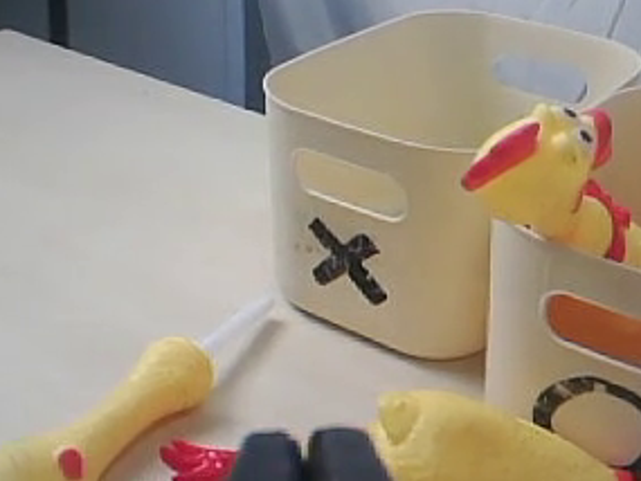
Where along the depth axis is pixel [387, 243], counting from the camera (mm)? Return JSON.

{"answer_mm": 634}

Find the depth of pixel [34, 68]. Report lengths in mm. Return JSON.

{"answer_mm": 1099}

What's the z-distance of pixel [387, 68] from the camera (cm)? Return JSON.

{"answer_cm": 79.2}

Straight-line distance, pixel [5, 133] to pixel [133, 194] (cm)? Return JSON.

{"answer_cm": 17.1}

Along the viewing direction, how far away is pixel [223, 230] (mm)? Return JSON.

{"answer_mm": 808}

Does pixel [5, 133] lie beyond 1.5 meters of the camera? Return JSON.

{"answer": false}

